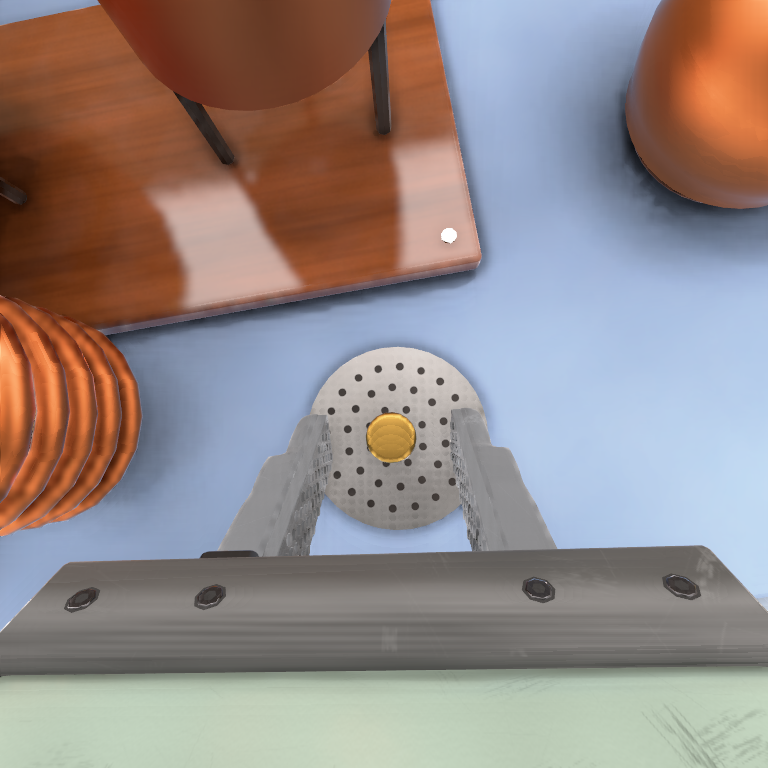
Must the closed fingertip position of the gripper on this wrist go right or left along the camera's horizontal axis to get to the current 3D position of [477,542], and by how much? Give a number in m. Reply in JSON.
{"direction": "right", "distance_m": 0.021}

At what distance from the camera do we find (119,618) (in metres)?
0.065

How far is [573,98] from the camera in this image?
0.789 feet

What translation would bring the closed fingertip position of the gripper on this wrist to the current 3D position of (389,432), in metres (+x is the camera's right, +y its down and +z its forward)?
(0.000, -0.002, -0.011)

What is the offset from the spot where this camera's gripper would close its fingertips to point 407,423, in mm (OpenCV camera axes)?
(6, -5, -11)

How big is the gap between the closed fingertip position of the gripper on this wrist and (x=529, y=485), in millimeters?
96

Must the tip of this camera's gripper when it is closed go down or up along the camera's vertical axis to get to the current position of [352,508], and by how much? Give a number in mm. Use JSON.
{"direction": "down", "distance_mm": 44}

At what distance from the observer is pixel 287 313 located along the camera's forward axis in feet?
0.773

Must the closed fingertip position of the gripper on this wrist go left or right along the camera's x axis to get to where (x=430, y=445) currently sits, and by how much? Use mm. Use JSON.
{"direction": "right", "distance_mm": 21}

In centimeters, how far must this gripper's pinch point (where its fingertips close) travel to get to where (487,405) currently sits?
8.0

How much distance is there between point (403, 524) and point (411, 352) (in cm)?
8.7

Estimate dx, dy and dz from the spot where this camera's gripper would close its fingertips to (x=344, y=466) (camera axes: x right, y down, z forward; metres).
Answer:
(-0.023, 0.023, 0.059)

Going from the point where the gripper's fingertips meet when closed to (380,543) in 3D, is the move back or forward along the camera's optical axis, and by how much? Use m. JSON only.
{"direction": "forward", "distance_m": 0.056}

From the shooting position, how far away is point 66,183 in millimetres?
235

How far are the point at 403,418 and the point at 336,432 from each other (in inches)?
3.12

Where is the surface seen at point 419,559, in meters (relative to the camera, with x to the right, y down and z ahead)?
(0.006, 0.029, 0.072)

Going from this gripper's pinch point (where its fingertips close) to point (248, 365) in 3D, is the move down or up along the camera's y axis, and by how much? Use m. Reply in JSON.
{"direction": "up", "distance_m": 0.029}

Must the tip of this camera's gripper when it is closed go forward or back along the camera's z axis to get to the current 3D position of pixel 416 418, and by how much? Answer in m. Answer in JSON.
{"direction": "forward", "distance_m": 0.060}

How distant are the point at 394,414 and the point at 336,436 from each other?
0.256ft

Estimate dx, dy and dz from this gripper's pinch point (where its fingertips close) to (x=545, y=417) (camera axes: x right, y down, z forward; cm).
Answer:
(8.0, -0.2, 5.9)
